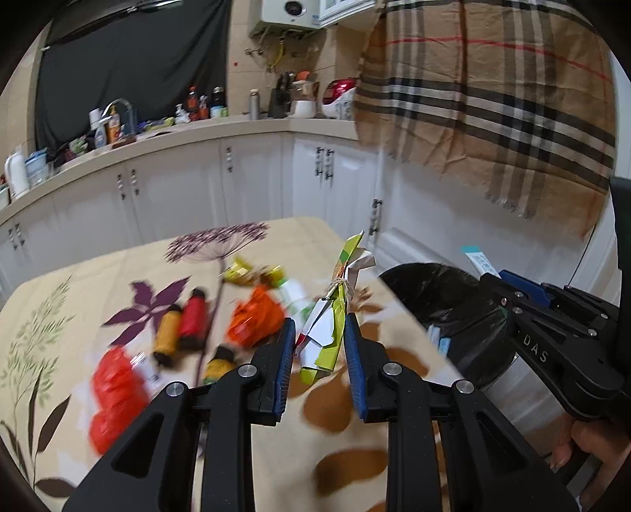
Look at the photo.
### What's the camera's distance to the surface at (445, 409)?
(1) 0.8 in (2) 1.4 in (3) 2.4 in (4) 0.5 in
3

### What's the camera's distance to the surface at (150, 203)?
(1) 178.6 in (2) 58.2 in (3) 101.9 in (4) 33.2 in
4

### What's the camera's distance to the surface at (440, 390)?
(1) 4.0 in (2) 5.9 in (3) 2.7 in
3

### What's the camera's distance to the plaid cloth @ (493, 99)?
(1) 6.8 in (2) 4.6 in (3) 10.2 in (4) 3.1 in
3

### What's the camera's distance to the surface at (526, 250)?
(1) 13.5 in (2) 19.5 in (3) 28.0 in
1

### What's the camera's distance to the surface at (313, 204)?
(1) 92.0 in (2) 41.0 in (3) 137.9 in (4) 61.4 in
2

